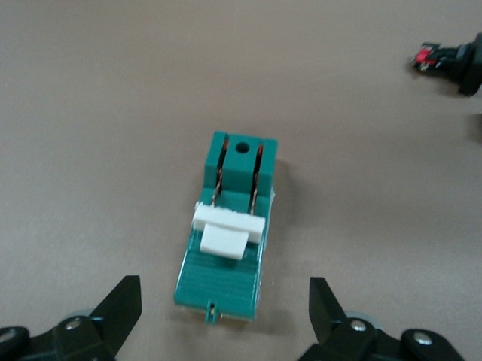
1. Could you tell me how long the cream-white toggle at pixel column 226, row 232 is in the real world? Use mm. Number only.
22
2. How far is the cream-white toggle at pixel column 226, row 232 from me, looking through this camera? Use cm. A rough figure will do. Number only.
15
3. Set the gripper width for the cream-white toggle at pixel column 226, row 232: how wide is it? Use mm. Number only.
15
